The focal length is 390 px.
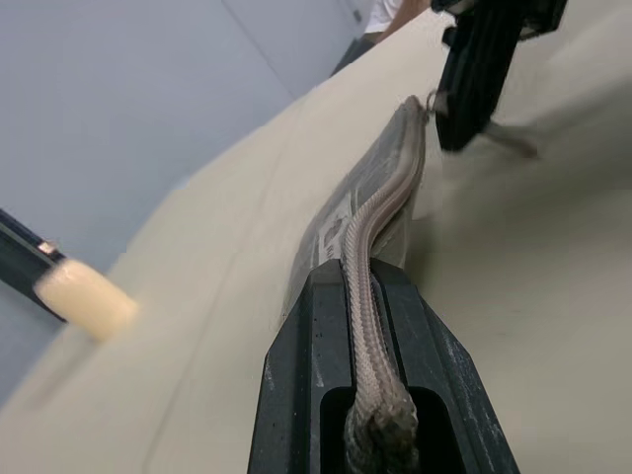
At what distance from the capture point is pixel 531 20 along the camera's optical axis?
0.537ft

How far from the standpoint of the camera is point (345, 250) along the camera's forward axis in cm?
8.7

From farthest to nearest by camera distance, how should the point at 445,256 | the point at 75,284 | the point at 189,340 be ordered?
the point at 75,284, the point at 189,340, the point at 445,256

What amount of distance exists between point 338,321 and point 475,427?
0.026 metres

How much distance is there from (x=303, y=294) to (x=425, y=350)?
0.082 ft

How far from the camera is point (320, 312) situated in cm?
7.0

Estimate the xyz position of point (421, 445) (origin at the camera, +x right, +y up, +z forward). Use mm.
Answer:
(17, -33, 61)

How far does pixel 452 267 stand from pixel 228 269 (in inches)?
9.07

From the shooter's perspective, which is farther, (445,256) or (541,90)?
(541,90)

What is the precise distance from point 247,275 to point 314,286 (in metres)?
0.263

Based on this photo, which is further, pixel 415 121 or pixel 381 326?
pixel 415 121

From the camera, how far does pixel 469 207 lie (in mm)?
215

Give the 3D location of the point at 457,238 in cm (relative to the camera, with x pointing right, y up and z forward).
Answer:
(7.4, 0.0, 20.4)

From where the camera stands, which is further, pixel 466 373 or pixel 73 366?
pixel 73 366

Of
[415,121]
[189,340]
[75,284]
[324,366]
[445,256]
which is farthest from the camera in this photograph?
[75,284]

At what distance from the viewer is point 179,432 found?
23.4 cm

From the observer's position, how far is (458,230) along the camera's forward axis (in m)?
0.207

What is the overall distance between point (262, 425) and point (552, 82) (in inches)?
11.34

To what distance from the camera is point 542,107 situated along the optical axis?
0.789ft

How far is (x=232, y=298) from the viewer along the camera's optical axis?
0.316 meters

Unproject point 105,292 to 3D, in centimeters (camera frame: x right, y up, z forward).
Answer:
(-23.8, -6.2, 43.5)

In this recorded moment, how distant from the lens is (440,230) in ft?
0.708
